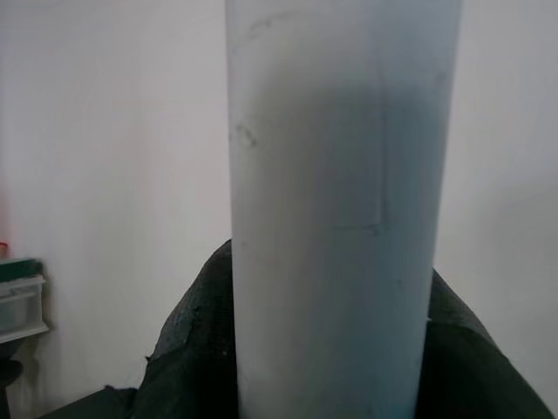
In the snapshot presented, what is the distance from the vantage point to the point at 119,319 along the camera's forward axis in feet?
2.503

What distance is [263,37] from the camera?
0.175 feet

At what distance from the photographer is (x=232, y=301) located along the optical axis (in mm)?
65

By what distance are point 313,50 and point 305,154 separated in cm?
1.5

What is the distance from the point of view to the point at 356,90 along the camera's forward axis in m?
0.052

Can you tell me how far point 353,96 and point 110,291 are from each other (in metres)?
0.852

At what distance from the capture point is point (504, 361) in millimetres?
63

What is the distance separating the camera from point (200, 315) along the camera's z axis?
0.202ft

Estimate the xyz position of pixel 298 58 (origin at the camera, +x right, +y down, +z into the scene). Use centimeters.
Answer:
(0.2, -2.2, 5.2)

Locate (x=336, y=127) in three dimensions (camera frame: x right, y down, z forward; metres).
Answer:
(0.008, -0.012, 0.053)

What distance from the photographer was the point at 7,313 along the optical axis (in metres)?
0.903

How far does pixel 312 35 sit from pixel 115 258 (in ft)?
2.691

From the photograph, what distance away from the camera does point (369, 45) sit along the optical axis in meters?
0.052

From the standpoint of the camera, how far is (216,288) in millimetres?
67

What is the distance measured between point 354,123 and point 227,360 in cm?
4.3

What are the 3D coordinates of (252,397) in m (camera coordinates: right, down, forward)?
(-0.005, 0.030, 0.058)
